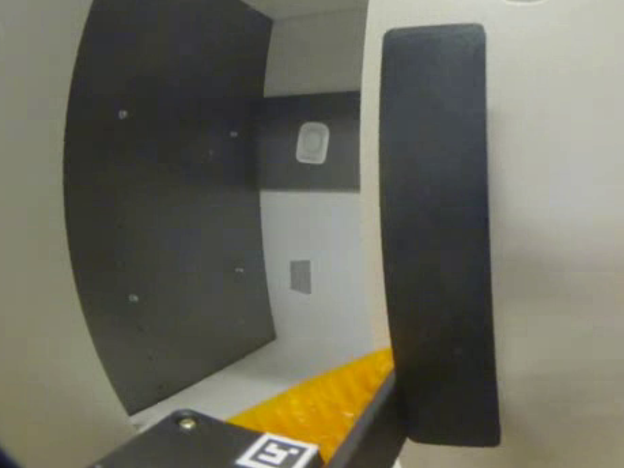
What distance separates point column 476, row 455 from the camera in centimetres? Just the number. 15.3
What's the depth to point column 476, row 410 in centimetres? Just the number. 11.5
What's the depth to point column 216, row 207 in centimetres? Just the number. 45.6
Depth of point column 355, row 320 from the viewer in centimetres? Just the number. 48.7
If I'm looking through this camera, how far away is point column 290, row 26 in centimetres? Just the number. 48.7
